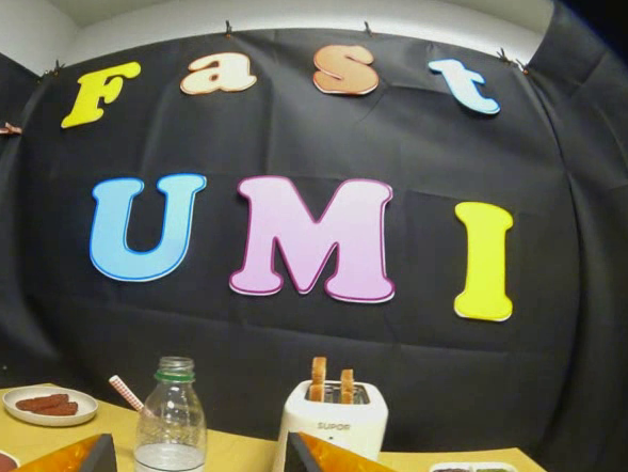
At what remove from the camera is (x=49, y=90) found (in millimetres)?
1084

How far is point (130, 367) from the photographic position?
26.39 inches

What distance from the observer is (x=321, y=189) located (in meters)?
0.796

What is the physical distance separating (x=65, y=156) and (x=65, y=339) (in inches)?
27.16

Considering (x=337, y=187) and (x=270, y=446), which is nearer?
(x=270, y=446)

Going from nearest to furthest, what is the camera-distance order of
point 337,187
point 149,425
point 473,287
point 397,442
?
point 149,425
point 397,442
point 473,287
point 337,187

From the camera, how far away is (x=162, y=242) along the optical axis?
0.771 meters

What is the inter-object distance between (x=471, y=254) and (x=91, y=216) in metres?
0.970

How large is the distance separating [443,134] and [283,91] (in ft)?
1.466

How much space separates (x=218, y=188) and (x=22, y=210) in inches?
27.94

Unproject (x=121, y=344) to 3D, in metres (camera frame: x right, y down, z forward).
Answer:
(-0.446, 0.287, 0.690)

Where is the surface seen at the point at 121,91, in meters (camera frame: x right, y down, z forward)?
(-0.608, -0.621, 1.000)

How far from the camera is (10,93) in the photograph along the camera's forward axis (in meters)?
0.975

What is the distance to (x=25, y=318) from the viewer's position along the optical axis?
2.471 ft

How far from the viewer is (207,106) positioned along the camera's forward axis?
0.921 meters

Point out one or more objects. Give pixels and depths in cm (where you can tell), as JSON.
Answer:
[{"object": "clear plastic bottle", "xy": [168, 453]}, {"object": "white toaster", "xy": [327, 441]}, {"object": "striped straw", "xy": [125, 392], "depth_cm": 36.1}, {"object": "small white plate", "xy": [50, 406], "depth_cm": 45.2}]

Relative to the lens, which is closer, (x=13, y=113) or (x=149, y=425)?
(x=149, y=425)

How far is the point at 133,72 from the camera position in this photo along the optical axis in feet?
3.387
